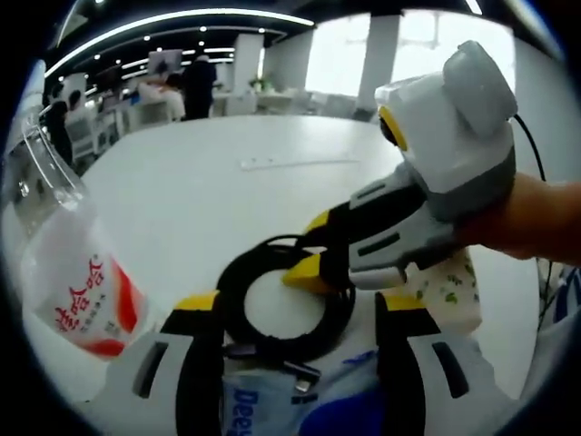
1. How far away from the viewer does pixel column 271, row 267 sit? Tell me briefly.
The camera sees pixel column 271, row 267 at a depth of 16.7 centimetres.
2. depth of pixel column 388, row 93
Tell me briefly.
In this image, the depth of pixel column 388, row 93 is roughly 6.8 centimetres.
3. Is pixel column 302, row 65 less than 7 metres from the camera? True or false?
true
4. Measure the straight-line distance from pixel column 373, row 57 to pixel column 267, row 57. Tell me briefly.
Straight-line distance, pixel column 373, row 57 to pixel column 267, row 57: 427.4 centimetres.
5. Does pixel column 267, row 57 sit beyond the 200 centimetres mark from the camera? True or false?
true
